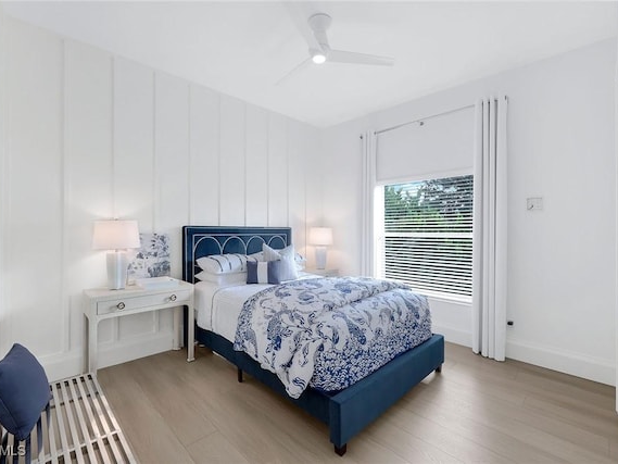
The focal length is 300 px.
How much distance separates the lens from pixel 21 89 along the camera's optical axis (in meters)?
2.31

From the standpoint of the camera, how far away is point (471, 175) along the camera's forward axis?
135 inches

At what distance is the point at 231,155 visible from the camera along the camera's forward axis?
12.2 ft

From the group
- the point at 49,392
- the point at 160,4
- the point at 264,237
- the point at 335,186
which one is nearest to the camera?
the point at 49,392

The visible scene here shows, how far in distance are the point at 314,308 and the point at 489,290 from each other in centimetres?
212

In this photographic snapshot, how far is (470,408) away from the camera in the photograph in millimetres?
2211

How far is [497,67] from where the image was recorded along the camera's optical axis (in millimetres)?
3111

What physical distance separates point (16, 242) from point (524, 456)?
3.74m

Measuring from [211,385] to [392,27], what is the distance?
323cm

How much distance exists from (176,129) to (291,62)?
1.40 meters

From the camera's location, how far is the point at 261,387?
7.99 ft

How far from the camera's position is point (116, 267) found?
8.42ft

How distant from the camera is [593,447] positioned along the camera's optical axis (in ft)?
6.04

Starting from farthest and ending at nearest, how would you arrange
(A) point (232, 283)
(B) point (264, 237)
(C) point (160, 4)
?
(B) point (264, 237), (A) point (232, 283), (C) point (160, 4)

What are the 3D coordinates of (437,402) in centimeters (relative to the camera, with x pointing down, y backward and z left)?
(126, -228, -94)

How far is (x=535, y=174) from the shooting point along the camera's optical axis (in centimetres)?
300

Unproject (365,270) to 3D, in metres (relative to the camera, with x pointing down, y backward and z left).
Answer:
(0.53, -4.26, -0.78)

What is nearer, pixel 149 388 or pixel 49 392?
pixel 49 392

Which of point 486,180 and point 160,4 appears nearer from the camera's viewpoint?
point 160,4

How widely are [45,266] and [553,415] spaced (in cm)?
399

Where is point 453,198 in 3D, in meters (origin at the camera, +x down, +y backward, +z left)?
(-0.40, -3.63, -1.69)

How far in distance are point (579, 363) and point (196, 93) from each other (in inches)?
180

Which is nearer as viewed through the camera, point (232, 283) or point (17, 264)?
point (17, 264)
